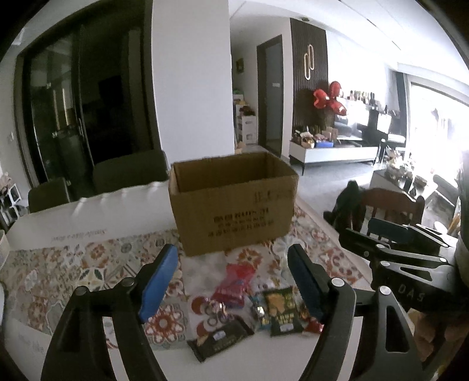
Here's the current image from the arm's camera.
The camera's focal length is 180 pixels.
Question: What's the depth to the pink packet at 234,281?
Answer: 0.279m

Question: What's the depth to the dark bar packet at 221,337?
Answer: 0.204m

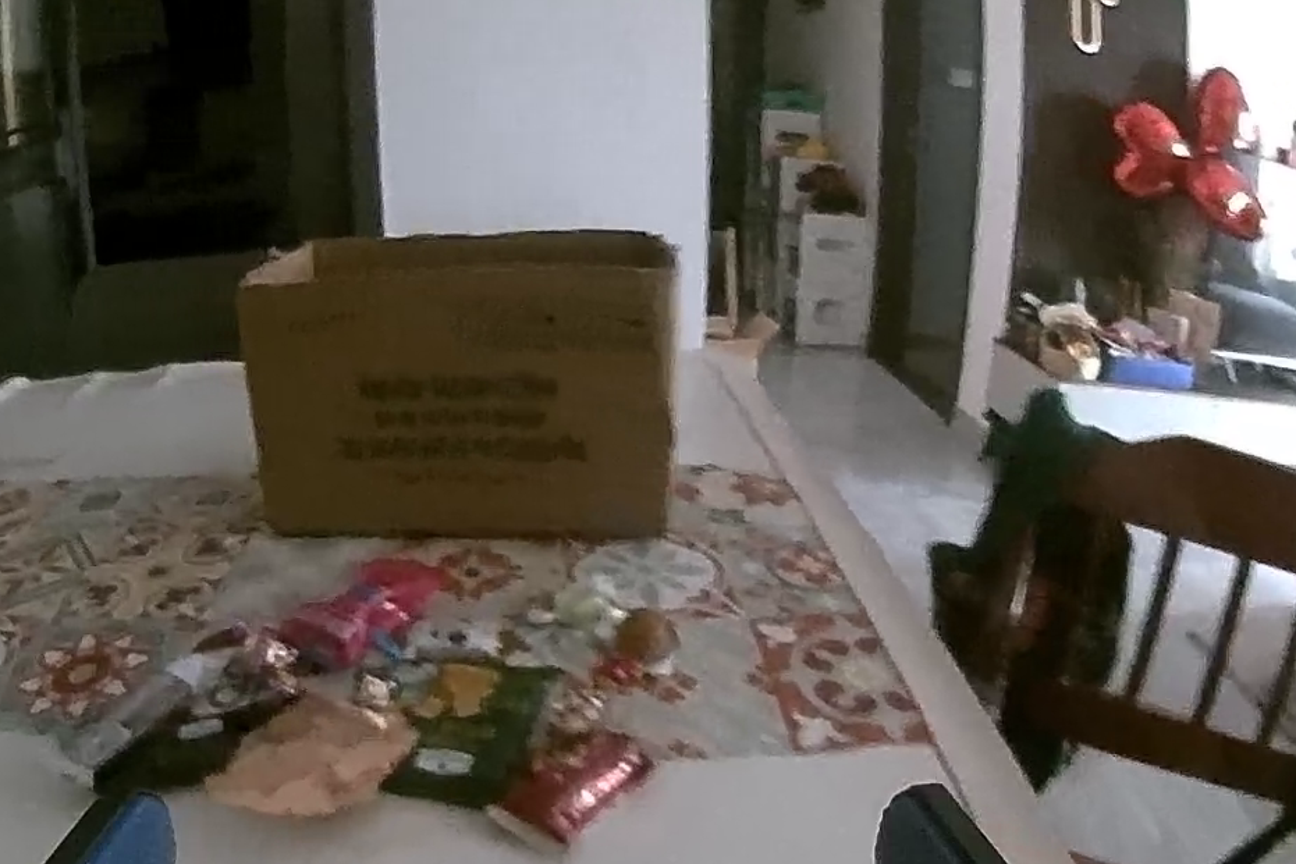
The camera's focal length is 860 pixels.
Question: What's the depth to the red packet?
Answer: 0.281m

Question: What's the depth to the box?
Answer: 0.436m

